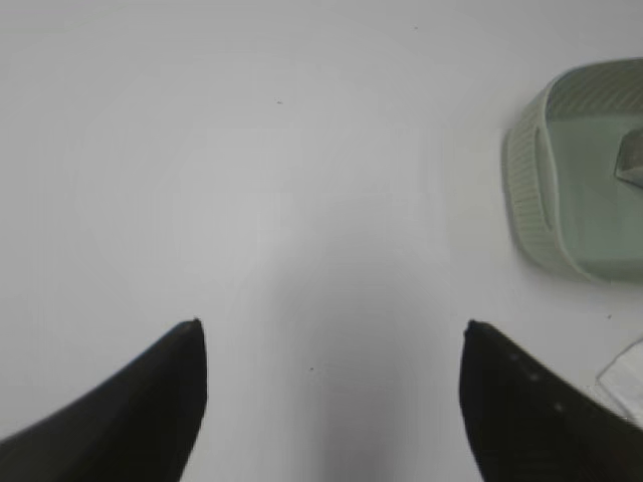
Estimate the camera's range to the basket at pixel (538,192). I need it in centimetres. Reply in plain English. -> The camera is 33.4 cm from the basket at pixel (538,192).
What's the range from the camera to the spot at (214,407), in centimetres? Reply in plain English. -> Looks like 37.9 cm.
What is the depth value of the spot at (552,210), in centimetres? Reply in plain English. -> That's 33.3 cm.
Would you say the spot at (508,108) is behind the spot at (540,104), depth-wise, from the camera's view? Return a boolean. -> True
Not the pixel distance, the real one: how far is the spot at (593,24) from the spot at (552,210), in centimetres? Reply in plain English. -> I get 18.7 cm.
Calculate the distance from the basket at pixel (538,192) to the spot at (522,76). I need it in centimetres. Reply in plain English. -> Approximately 12.3 cm.
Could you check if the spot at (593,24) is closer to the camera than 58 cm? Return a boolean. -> True
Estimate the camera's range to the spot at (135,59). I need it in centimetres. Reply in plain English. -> Estimated at 40.0 cm.
